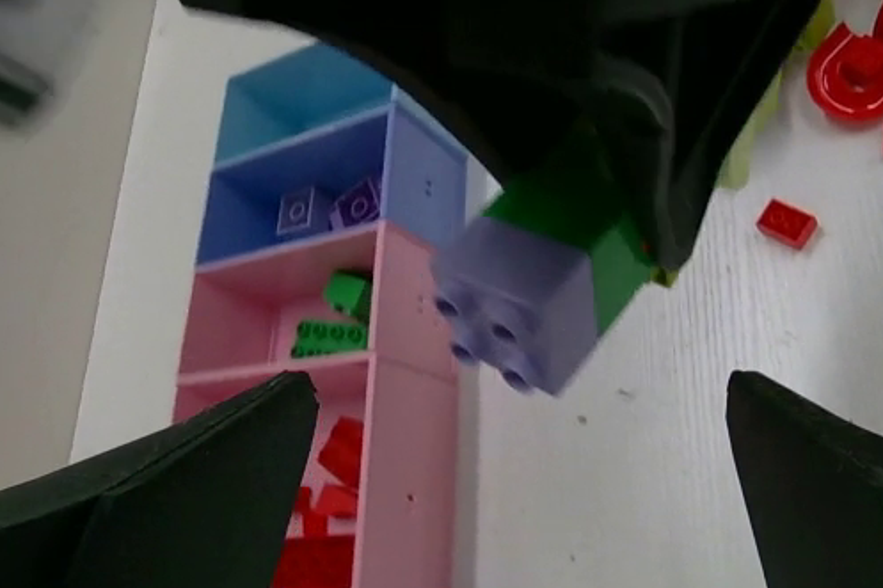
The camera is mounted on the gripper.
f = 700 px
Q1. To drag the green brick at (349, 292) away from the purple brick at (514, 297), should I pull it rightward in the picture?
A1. no

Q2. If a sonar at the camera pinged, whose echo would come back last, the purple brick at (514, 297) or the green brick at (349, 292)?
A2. the green brick

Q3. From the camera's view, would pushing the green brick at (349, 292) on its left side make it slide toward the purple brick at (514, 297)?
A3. yes

